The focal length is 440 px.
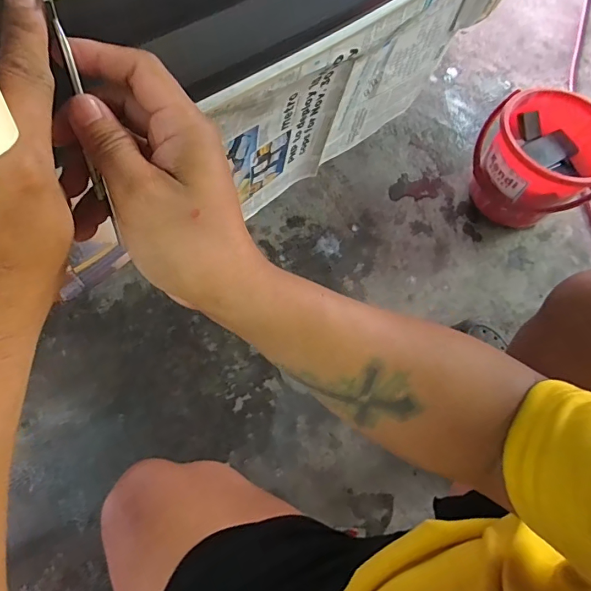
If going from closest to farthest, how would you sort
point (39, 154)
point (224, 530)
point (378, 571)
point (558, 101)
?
point (39, 154) < point (378, 571) < point (224, 530) < point (558, 101)

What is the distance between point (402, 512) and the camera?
31.49 inches

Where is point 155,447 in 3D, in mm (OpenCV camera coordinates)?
(-249, 267, 801)

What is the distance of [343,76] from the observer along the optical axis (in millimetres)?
474

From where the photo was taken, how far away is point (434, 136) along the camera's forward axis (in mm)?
1135

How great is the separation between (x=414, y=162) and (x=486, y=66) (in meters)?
0.487

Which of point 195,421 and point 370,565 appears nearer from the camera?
point 370,565

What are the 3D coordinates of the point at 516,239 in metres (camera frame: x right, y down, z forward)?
(0.522, -0.135, 1.032)

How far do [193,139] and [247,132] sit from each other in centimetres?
26.3

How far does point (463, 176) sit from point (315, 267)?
45.8 cm

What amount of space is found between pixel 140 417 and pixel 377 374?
0.670 metres

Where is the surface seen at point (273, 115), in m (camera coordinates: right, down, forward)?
(-0.024, -0.196, 0.459)

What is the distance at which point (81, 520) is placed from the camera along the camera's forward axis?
76.8 cm

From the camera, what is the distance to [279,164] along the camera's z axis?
0.571m

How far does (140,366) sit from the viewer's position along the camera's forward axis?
0.873 m

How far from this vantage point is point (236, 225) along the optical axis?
0.234 meters

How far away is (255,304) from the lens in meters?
0.236

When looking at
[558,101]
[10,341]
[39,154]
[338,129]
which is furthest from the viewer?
[558,101]

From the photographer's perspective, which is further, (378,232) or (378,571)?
(378,232)

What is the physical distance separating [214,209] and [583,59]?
1.623 m

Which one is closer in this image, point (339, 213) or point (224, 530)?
point (224, 530)

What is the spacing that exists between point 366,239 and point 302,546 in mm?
650

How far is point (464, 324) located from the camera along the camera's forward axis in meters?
0.860
